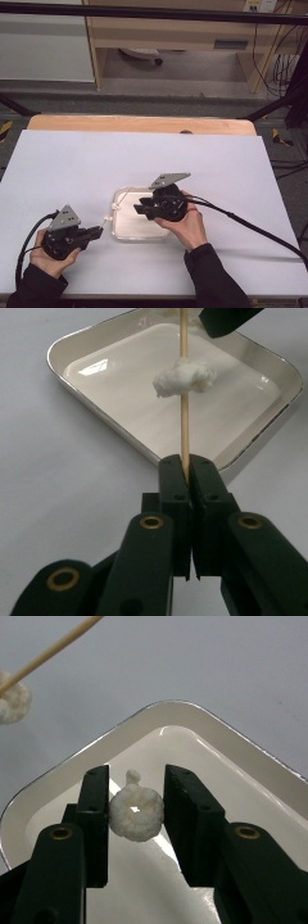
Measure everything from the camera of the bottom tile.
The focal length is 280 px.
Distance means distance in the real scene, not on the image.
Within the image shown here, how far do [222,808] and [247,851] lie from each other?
0.01 meters

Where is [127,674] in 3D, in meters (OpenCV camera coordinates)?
(-0.023, -0.081, 0.236)

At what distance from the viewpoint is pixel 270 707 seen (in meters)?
0.21

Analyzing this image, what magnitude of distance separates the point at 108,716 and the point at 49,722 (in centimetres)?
4.7

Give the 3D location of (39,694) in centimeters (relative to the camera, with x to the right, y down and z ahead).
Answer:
(-9.9, -6.5, 22.8)

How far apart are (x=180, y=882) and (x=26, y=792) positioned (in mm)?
100

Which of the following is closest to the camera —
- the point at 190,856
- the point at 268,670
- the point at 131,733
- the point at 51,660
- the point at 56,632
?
the point at 190,856

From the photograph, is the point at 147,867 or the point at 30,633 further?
the point at 30,633

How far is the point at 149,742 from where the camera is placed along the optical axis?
193 millimetres

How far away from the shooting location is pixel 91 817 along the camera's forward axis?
0.07 meters

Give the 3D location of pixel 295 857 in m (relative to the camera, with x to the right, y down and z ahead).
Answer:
(0.070, 0.044, 0.150)

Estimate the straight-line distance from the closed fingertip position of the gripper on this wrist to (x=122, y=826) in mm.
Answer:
29

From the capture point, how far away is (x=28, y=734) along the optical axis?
0.20 metres

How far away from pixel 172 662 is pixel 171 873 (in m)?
0.17

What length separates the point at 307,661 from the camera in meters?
0.23

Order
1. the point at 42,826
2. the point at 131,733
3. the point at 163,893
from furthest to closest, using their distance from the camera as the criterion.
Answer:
the point at 131,733 → the point at 42,826 → the point at 163,893

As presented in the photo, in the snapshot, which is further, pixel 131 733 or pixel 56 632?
pixel 56 632

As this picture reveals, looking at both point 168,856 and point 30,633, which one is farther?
point 30,633

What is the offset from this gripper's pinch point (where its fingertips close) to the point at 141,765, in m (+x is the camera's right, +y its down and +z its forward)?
(-0.001, -0.009, 0.071)

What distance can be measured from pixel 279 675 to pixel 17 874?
22.6 cm

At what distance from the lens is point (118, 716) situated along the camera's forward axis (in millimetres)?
210

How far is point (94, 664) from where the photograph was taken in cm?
24.6

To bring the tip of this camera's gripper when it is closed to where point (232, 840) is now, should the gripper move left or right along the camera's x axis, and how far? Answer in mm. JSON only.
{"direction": "right", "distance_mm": 26}

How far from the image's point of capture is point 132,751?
0.624ft

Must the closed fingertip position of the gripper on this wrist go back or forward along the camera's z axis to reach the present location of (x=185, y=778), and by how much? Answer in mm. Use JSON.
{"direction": "back", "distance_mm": 20}

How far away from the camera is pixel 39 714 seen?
0.709 feet
